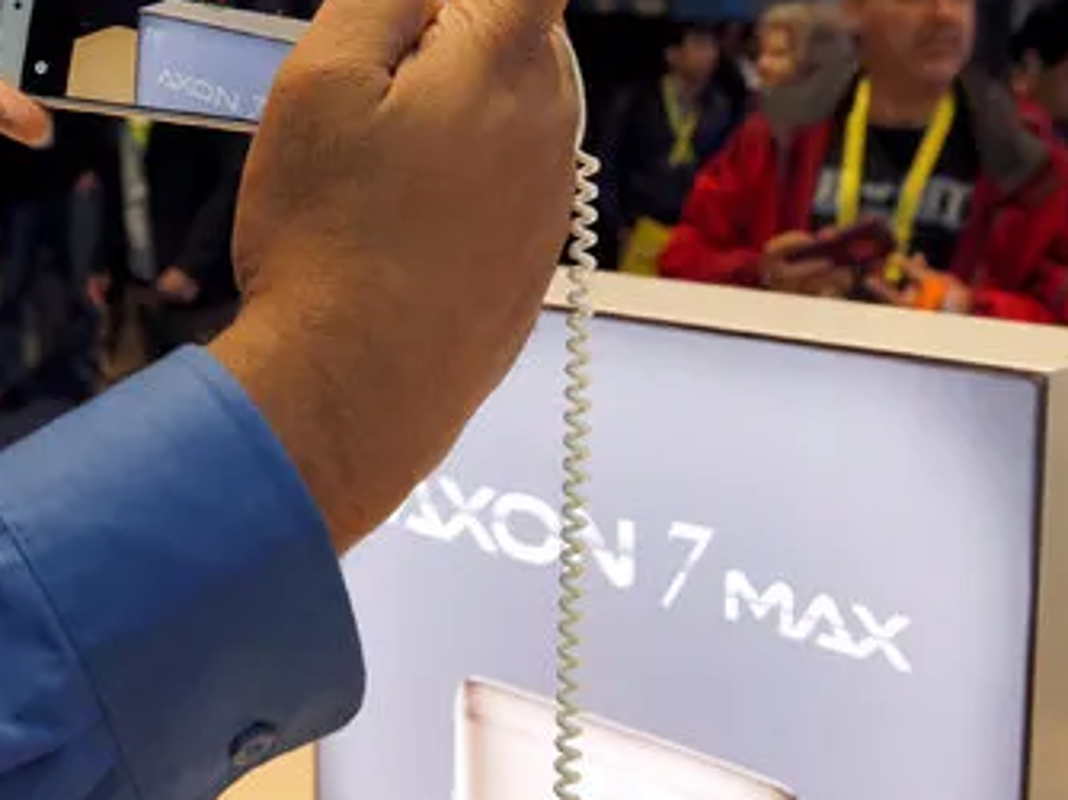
How far is the shirt cuff at x=183, y=580 from where the picture was taken? Answer: 75.7 centimetres.
